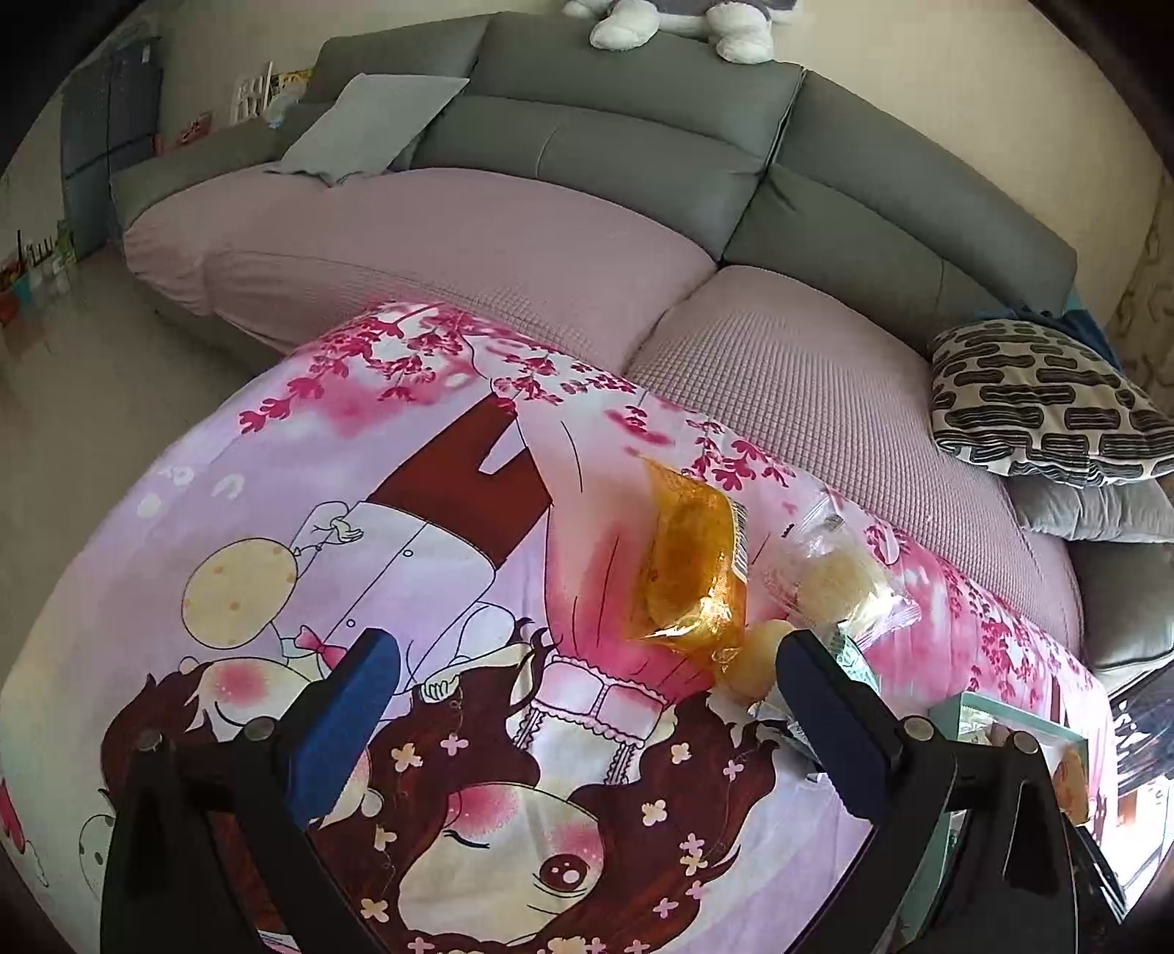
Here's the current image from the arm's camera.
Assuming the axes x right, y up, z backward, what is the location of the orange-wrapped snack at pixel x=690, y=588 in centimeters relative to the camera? (4.7, -3.7, -19.4)
